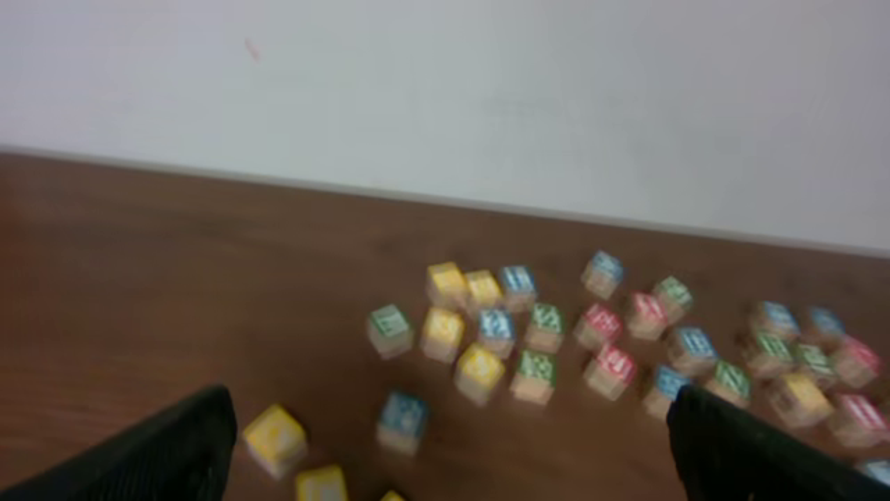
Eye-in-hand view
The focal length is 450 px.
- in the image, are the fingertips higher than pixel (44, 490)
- Yes.
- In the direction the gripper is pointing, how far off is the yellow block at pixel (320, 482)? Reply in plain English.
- The yellow block at pixel (320, 482): 13.5 cm.
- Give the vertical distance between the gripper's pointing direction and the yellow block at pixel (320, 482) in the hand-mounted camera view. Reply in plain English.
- The yellow block at pixel (320, 482) is 20.5 cm down.
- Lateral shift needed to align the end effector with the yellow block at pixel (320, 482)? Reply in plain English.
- Just about 8.7 cm left.
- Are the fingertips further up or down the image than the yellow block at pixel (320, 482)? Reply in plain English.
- In the image, the fingertips appear further up.
